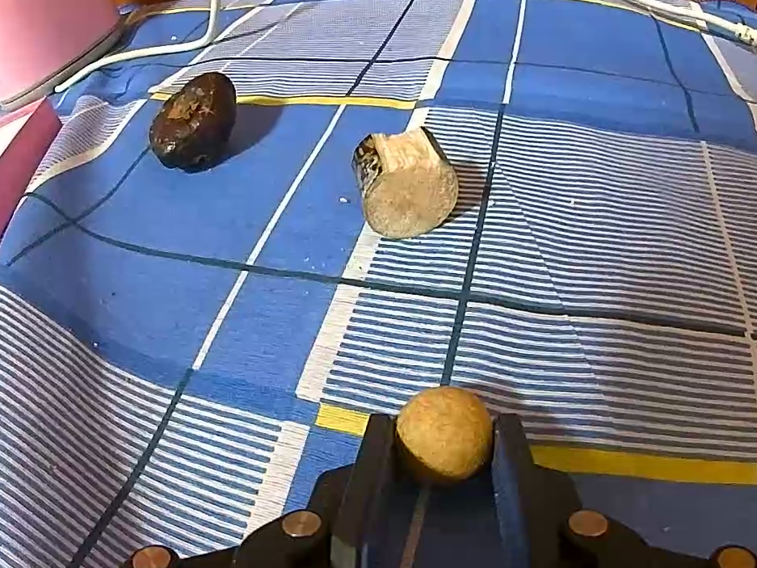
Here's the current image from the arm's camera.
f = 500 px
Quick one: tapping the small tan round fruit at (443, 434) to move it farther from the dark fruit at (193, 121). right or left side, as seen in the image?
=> left
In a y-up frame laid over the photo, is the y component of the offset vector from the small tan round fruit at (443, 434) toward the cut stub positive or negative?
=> positive
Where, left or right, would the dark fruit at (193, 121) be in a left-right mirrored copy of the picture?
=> right
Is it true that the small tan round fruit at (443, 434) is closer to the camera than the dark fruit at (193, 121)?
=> yes
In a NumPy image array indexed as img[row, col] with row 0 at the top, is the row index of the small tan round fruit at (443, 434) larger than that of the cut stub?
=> yes
